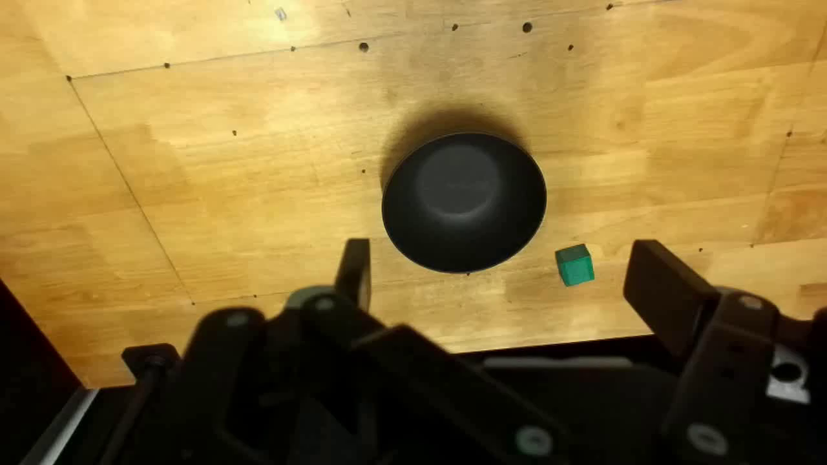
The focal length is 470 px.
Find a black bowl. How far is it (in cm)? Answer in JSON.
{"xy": [462, 200], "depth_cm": 54.8}
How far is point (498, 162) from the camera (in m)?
0.517
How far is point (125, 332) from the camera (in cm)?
67.1
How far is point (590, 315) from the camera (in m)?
0.661
